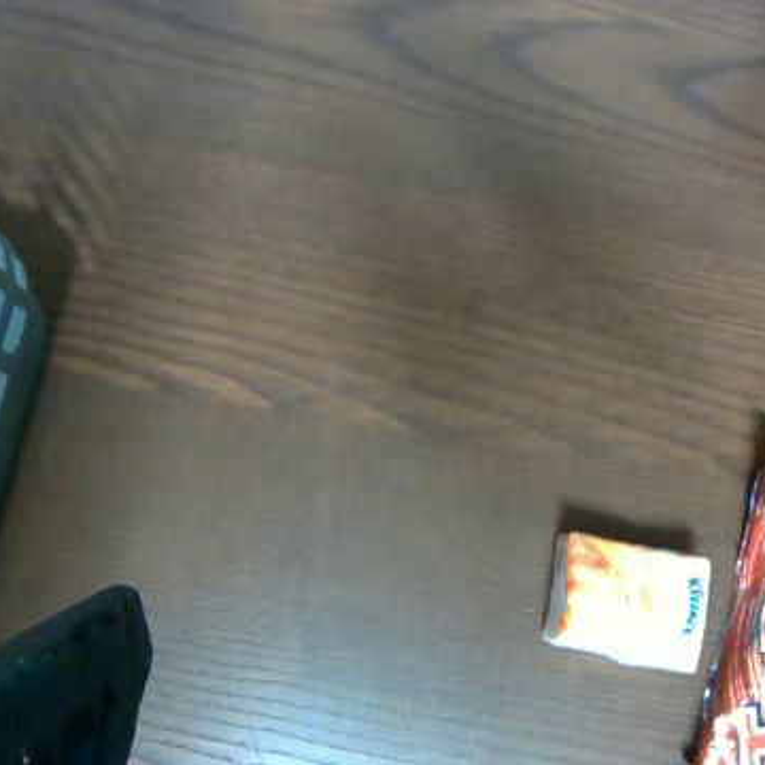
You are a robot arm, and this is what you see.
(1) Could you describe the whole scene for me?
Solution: A dark wooden surface with visible grain fills most of the view. A small white and orange pack lies at the lower right, beside a shiny red wrapper cut off by the right edge. A grey-green object with lighter patches shows at the left edge, and a dark gripper part is in the lower left corner.
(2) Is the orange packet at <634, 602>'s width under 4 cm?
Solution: nope
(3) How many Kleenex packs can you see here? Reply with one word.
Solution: One
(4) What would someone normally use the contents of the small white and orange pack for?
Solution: Wiping noses or hands
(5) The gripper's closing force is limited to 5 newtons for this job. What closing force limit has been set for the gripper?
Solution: The gripper's closing force is limited to 5 newtons.
